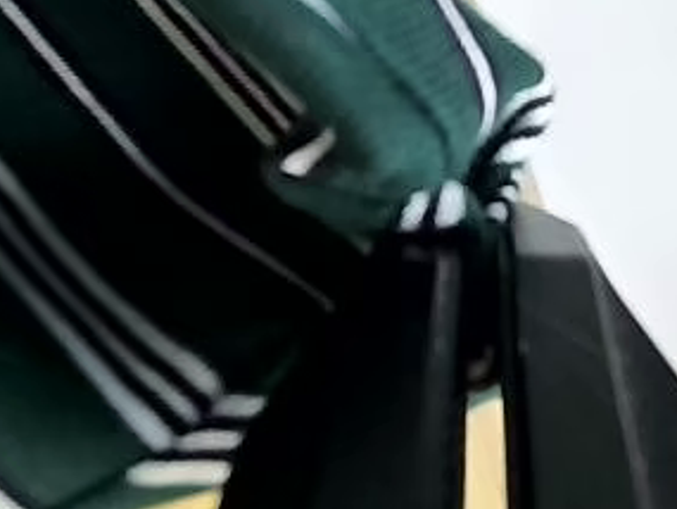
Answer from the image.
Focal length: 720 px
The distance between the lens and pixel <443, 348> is 6.6 cm.
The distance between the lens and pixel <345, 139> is 8.0 cm.
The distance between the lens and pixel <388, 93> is 7.8 cm.
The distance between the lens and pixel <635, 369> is 6.3 cm.
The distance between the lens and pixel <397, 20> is 7.7 cm.
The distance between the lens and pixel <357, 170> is 8.1 cm.
